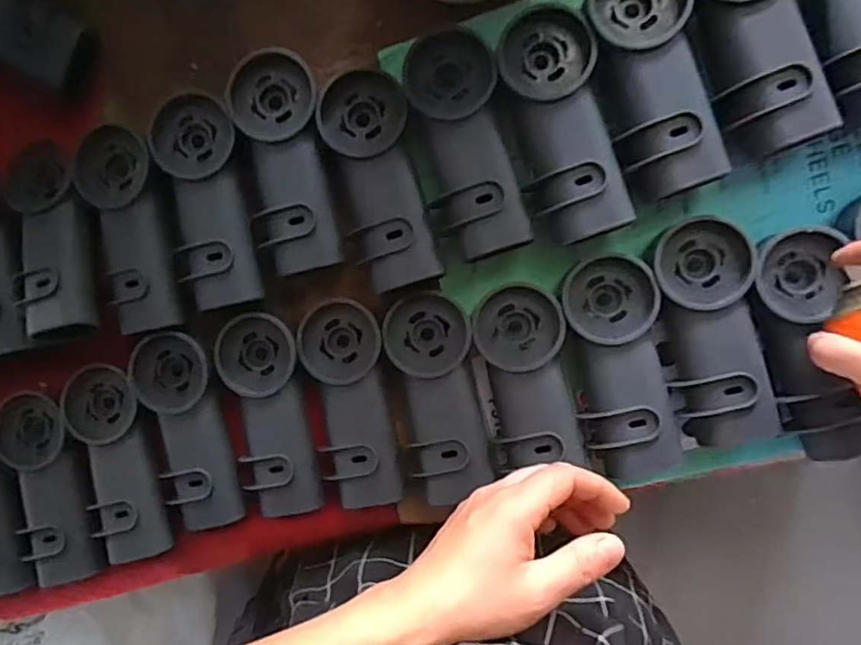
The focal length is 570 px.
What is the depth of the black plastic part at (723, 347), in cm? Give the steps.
Edges: (694, 218), (738, 446)
Physical size ≈ 17.0 cm
Size in pixels = √((738 - 694)² + (446 - 218)²) = 232 px
Distance = focal length × physical size / size in pixels = 570 × 17.0 / 232 = 41.8 cm
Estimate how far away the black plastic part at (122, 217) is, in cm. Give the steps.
Edges: (100, 127), (155, 330)
Physical size ≈ 16.5 cm
Size in pixels = √((155 - 100)² + (330 - 127)²) = 210 px
Distance = focal length × physical size / size in pixels = 570 × 16.5 / 210 = 44.8 cm
